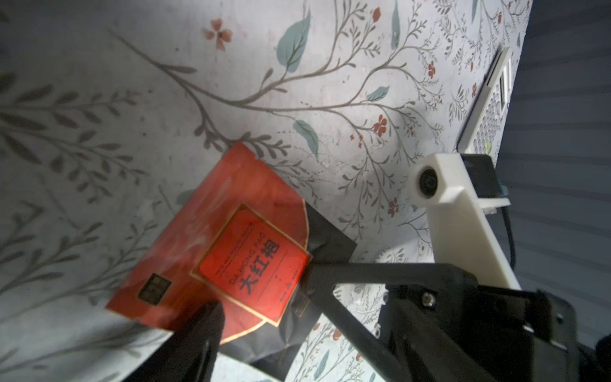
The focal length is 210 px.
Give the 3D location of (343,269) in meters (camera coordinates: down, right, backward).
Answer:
(0.042, 0.022, -0.124)

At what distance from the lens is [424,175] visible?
0.545ft

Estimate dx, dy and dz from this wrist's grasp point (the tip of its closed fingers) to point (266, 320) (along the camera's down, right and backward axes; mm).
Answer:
(18, -22, -25)

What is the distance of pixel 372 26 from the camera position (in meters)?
0.143

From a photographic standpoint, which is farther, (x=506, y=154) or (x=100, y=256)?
(x=506, y=154)

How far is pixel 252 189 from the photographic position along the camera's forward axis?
10.8 centimetres

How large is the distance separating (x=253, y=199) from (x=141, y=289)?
0.057 m

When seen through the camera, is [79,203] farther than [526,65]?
No

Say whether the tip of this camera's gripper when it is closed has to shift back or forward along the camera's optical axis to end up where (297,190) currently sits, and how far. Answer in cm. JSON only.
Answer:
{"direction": "forward", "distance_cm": 3.3}

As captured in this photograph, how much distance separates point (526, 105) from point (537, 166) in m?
0.115

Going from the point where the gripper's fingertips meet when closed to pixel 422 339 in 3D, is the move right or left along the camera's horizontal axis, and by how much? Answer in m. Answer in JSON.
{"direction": "right", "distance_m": 0.039}

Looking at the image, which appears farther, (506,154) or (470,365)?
(506,154)

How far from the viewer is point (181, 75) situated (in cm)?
8.3

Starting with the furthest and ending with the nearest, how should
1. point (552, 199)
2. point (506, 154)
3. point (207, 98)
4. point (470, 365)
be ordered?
point (506, 154) → point (552, 199) → point (207, 98) → point (470, 365)

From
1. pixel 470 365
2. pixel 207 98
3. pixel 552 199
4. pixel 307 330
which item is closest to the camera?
pixel 470 365

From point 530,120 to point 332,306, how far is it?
0.564m

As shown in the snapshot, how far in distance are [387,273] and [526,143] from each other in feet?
1.716

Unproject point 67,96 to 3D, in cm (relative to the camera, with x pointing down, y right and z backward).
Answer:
(-2.7, -7.3, -6.6)

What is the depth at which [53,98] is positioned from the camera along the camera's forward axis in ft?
0.211

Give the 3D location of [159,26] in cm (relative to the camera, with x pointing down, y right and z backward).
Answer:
(-5.5, -5.2, -7.6)

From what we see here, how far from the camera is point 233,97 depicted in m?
0.096

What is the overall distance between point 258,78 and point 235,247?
0.077 metres

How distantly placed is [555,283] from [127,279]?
0.658 metres

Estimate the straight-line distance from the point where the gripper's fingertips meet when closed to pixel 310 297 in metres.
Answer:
0.028

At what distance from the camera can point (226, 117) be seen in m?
0.096

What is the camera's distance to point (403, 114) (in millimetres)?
185

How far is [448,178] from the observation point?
148 millimetres
